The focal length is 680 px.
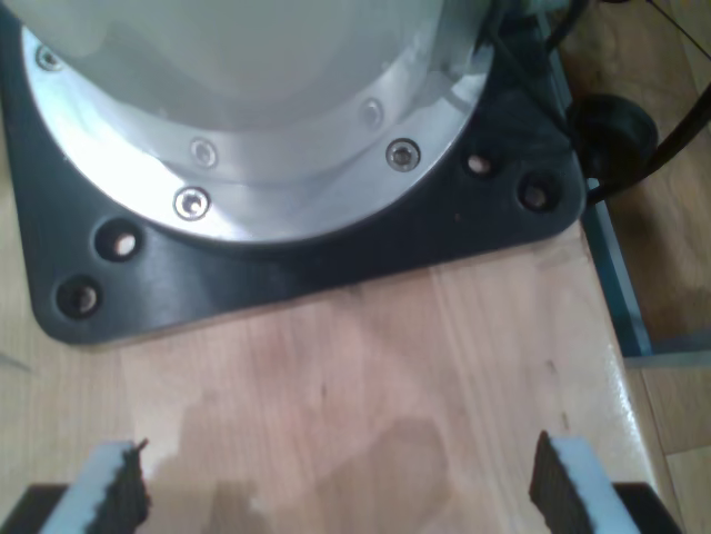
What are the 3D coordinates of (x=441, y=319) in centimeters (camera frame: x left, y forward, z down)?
(-2.3, 18.1, 1.3)

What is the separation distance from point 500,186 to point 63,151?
113 mm

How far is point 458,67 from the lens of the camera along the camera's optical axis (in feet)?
0.566

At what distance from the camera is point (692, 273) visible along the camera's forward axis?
0.910 metres

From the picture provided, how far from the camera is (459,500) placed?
0.175m

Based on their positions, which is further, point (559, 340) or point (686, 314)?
point (686, 314)

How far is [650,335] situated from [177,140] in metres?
0.861

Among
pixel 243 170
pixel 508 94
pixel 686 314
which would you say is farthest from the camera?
pixel 686 314

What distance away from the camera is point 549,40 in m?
0.193

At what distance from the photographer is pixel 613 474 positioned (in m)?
0.176

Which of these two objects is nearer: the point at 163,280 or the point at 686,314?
the point at 163,280

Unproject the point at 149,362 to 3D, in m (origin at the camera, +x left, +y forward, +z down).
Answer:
(0.055, 0.179, 0.024)

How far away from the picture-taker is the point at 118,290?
0.178m

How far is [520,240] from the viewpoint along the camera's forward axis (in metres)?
0.181

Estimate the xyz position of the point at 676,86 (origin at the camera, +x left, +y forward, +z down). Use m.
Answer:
(-0.454, 0.972, -0.264)

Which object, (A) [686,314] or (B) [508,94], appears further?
(A) [686,314]

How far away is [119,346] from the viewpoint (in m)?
0.180

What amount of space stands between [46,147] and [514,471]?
0.150m

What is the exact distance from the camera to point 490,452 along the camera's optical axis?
0.177 meters

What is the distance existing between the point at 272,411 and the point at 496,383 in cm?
5.9

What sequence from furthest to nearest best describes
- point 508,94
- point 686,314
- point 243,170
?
point 686,314 > point 508,94 > point 243,170

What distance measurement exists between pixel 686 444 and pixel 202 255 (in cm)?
86.6

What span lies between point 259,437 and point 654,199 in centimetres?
86.9
